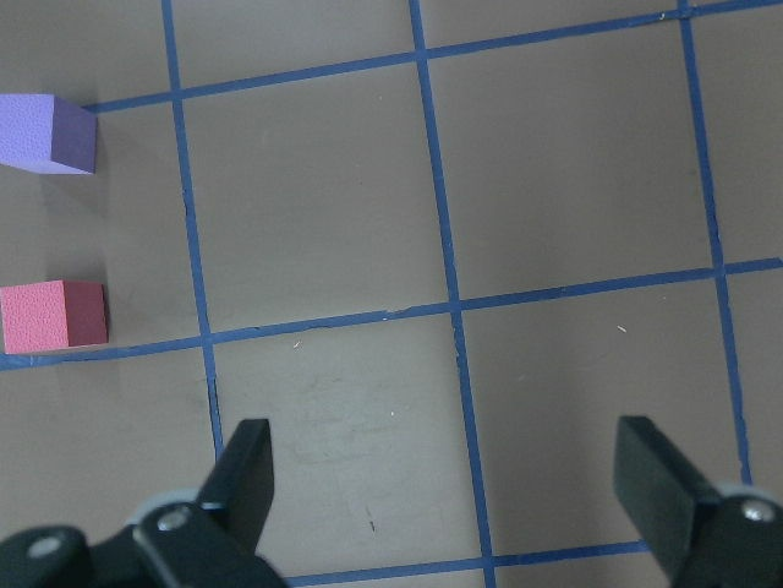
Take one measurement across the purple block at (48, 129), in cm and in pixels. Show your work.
True size ≈ 7.4 cm
Edges: (48, 94), (48, 173)
Size in the image = 173 − 94 = 79 px
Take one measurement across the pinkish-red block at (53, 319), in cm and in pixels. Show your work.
True size ≈ 5.9 cm
Edges: (49, 281), (57, 348)
Size in the image = √((57 − 49)² + (348 − 281)²) = 67 px
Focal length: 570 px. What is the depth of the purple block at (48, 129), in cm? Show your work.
Depth = focal length × true size / size in the image = 570 × 7.4 / 79 = 53.4 cm
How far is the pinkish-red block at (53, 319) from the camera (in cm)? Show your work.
Depth = focal length × true size / size in the image = 570 × 5.9 / 67 = 50.2 cm
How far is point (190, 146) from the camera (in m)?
0.55
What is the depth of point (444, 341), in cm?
53.1
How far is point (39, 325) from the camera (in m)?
0.50
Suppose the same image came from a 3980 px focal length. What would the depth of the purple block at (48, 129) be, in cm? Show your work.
Depth = focal length × true size / size in the image = 3980 × 7.4 / 79 = 372.8 cm
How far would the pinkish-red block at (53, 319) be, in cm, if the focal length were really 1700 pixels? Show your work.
Depth = focal length × true size / size in the image = 1700 × 5.9 / 67 = 149.7 cm
